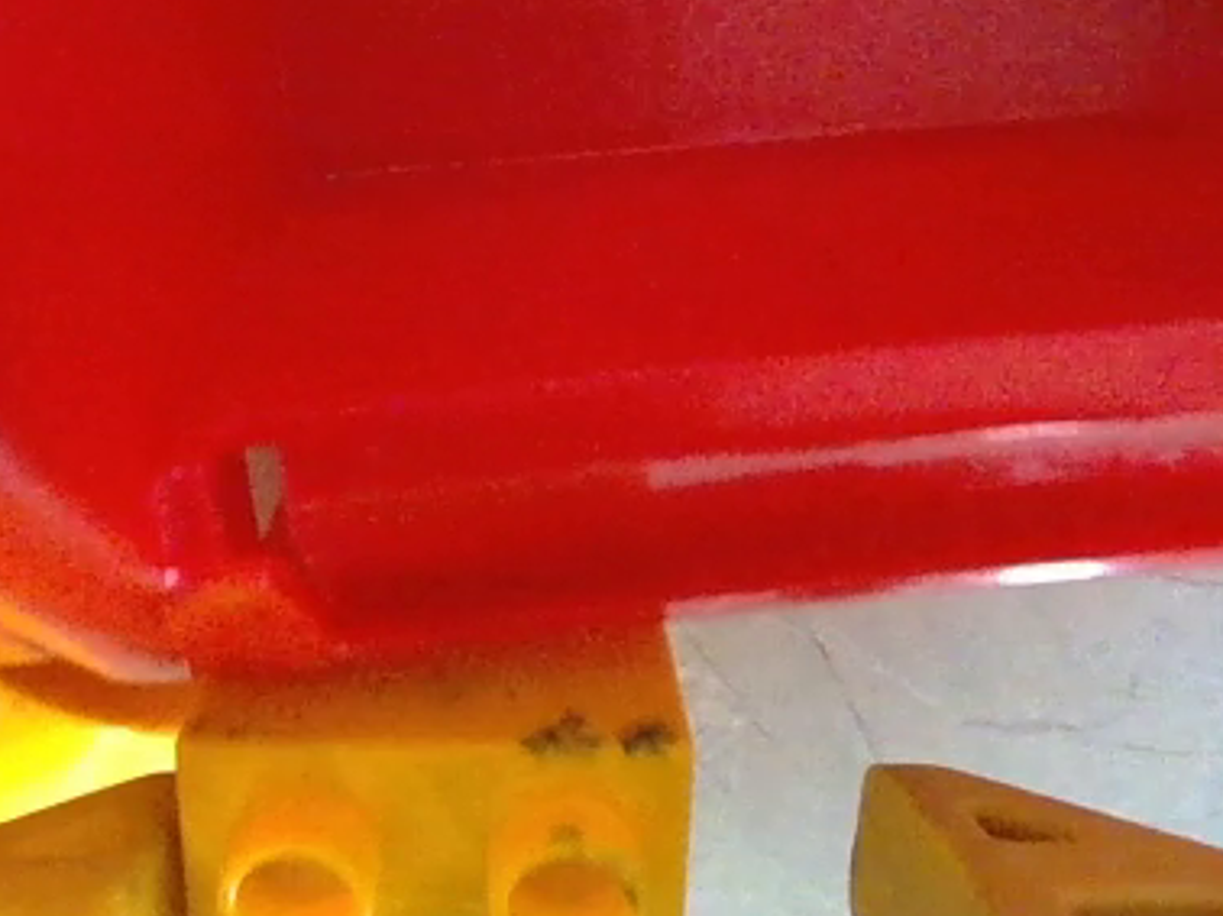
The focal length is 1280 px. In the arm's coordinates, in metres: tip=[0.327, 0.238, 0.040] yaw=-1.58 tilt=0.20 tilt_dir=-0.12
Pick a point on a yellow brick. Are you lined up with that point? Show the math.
Yellow brick: pixel (438, 856)
Where the gripper would land: (539, 840)
Error right in the picture ≈ -0.007 m
Error up in the picture ≈ 0.009 m
Picture right, in the arm's axes = (cos(yaw), sin(yaw)) = (cos(-1.58), sin(-1.58)) = (-0.009, -1.000)
Picture up, in the arm's axes = (-sin(yaw), cos(yaw)) = (1.000, -0.009)
Move = error right · picture right + error up · picture up = -0.007 · (-0.009, -1.000) + 0.009 · (1.000, -0.009) = (0.009, 0.007) m
New position = tip + move = (0.327, 0.238) + (0.009, 0.007) = (0.336, 0.245) m
Length of the move = √(0.009² + 0.007²) = 0.011 m
Lined up (within 0.02 m)? 0.011 < 0.02, so yes
